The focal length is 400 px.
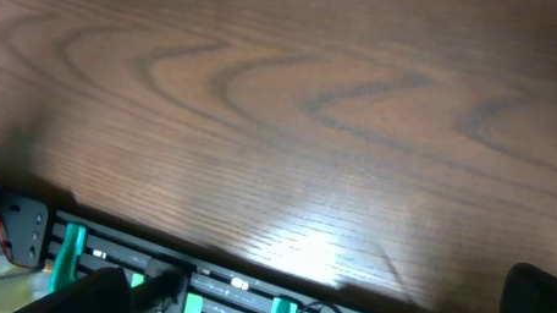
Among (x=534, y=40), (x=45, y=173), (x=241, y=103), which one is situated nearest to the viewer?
(x=534, y=40)

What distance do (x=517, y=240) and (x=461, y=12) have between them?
0.640 ft

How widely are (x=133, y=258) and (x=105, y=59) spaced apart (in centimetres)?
21.6

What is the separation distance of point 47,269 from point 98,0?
11.58 inches

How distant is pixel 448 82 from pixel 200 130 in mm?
239

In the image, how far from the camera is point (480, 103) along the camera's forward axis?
31.7 centimetres

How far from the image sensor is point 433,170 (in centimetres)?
32.9

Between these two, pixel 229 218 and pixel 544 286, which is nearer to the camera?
pixel 544 286

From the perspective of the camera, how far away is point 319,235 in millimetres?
362

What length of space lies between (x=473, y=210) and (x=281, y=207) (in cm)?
16.9

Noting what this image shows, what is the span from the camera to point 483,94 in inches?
12.45

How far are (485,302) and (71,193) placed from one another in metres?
0.431

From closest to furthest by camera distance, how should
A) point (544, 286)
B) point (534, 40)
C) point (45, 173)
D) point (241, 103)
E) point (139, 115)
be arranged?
point (544, 286) < point (534, 40) < point (241, 103) < point (139, 115) < point (45, 173)

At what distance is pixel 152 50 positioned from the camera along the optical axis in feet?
1.397

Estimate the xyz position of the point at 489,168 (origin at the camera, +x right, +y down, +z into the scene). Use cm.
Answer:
(17.4, 1.0, 31.4)

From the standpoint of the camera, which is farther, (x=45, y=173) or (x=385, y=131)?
(x=45, y=173)

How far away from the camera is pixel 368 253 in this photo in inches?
13.64

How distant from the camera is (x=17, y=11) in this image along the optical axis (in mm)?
489

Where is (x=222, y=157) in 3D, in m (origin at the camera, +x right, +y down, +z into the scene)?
(-0.054, 0.001, 0.396)

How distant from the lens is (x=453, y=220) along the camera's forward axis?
32.3 cm

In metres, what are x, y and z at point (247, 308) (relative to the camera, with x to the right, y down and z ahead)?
(-0.028, 0.142, 0.375)

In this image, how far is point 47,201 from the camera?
1.444 feet

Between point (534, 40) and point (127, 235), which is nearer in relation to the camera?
point (534, 40)
